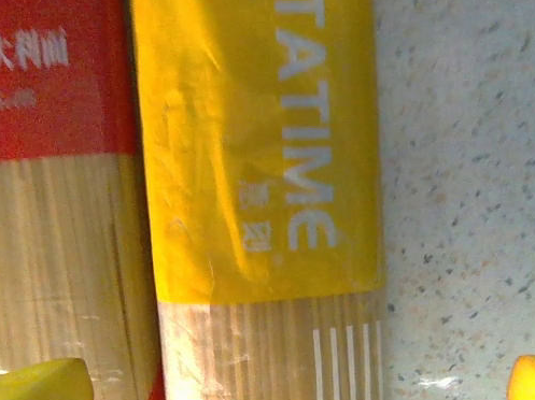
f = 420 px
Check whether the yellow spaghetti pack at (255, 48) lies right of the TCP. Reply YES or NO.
NO.
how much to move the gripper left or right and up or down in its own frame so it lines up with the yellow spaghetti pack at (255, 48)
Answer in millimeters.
Left 13 mm, up 63 mm.
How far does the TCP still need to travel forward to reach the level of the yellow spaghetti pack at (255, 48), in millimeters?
72 mm.
